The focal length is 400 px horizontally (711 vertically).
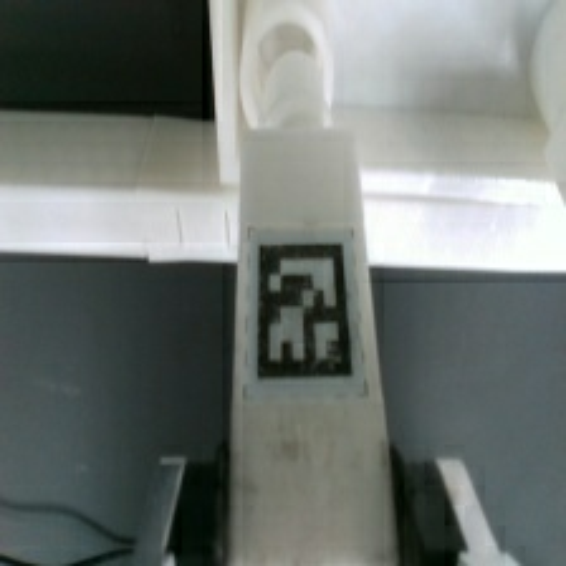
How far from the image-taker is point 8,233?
6.58 inches

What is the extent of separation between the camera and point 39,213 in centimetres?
16.3

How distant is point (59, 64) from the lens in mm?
169

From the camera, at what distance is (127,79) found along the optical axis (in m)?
0.171

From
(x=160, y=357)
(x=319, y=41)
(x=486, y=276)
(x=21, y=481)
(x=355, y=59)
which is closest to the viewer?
(x=319, y=41)

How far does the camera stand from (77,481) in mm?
306

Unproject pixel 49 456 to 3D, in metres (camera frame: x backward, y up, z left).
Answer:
(-0.293, -0.073, 0.174)

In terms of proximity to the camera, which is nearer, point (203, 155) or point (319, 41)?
point (319, 41)

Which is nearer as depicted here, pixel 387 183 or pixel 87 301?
pixel 387 183

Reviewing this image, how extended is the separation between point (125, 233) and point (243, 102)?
60mm

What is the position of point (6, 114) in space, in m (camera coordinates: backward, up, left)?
(-0.178, 0.041, 0.125)

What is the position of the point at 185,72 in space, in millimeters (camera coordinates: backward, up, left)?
(-169, 49, 43)

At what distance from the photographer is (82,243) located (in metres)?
0.168

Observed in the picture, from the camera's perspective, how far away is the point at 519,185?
0.509 ft

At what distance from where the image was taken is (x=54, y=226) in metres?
0.165

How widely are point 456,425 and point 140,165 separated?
0.217 m

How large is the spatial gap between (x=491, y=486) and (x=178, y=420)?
0.228 meters

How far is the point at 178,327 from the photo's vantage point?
0.235 meters

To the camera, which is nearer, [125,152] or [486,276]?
[125,152]

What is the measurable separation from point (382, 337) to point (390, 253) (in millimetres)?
72

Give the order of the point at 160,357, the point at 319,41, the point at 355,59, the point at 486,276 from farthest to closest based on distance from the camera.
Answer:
1. the point at 160,357
2. the point at 486,276
3. the point at 355,59
4. the point at 319,41

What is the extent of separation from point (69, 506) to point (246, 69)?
0.280 m
